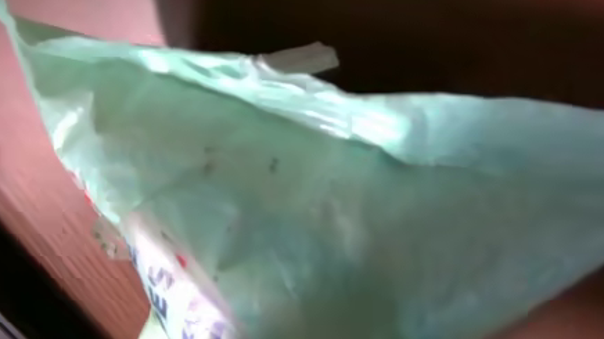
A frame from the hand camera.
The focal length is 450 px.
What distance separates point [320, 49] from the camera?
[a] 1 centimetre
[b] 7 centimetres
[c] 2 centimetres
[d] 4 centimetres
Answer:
b
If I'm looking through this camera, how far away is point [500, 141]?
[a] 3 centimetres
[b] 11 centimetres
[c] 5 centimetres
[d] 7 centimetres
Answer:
d
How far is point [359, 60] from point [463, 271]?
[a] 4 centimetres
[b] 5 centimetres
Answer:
a
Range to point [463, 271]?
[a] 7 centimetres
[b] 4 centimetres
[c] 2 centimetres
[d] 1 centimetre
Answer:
a
